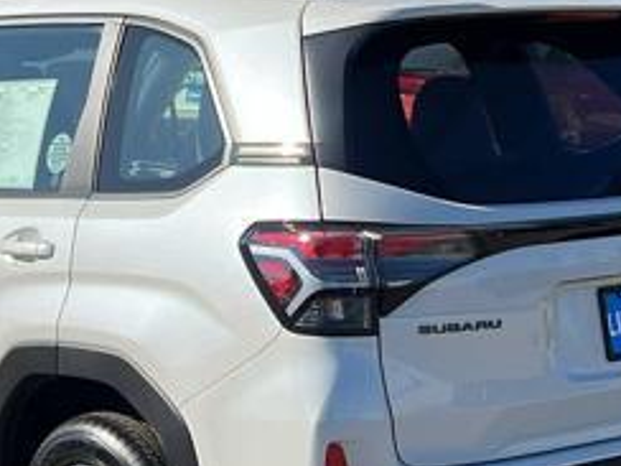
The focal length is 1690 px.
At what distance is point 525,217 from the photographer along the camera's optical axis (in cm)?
383

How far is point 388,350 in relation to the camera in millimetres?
3640

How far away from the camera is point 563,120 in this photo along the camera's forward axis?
4.11m

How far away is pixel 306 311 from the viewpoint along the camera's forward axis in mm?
3655

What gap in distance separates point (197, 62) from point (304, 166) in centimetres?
55

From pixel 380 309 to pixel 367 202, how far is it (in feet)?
0.78

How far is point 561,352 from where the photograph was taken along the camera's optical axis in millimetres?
3873

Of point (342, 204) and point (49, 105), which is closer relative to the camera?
point (342, 204)

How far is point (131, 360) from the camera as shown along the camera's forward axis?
4000 millimetres

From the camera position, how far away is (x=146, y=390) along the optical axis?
396 centimetres

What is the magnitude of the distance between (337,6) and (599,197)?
0.76 metres

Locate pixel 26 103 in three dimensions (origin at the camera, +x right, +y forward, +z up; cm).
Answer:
(-78, 468, 36)

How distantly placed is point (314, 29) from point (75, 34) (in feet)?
2.96

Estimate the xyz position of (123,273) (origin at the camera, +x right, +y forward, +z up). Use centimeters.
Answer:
(-45, 408, -10)

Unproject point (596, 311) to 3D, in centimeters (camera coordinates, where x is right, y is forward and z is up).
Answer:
(67, 394, -18)

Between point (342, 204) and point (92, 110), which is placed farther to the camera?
point (92, 110)

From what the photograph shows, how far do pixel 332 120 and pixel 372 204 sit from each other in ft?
0.77

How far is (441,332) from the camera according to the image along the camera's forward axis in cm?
369

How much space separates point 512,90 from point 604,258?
464mm

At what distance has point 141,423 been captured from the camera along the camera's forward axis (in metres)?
4.12
